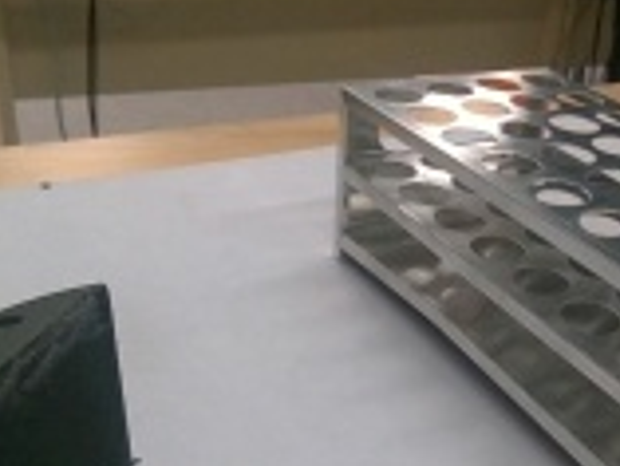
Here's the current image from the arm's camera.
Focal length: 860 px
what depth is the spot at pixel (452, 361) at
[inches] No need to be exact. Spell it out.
Twelve inches
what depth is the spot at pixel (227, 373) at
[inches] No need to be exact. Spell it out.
Eleven inches
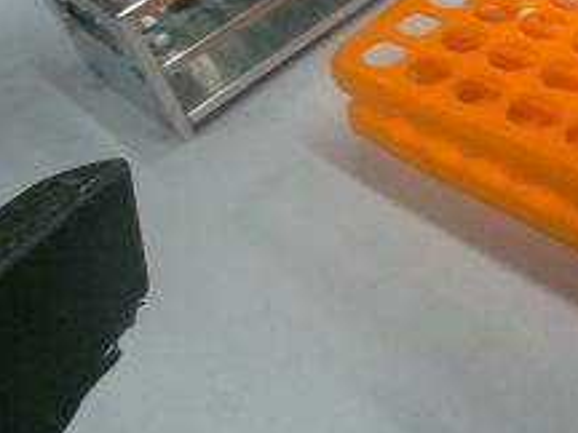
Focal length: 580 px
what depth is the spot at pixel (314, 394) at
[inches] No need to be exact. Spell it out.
Eight inches
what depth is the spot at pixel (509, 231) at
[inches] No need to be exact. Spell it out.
Eight inches
